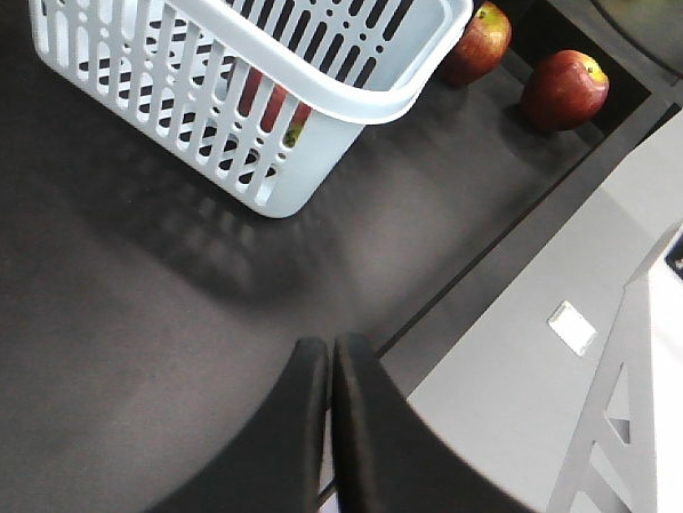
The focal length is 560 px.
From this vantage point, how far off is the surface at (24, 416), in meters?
0.282 m
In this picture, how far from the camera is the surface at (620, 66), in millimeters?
622 mm
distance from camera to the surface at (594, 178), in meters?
0.484 m
